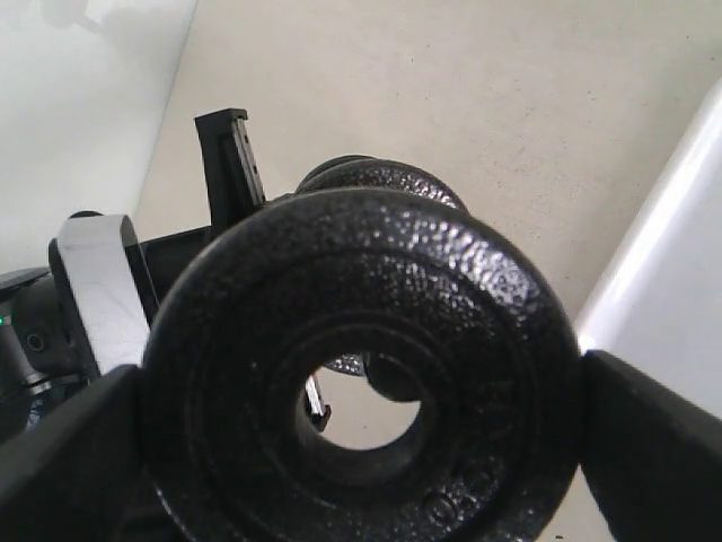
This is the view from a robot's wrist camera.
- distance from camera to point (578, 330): 12in
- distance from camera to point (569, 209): 13in
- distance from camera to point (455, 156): 16in
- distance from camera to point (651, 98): 12in
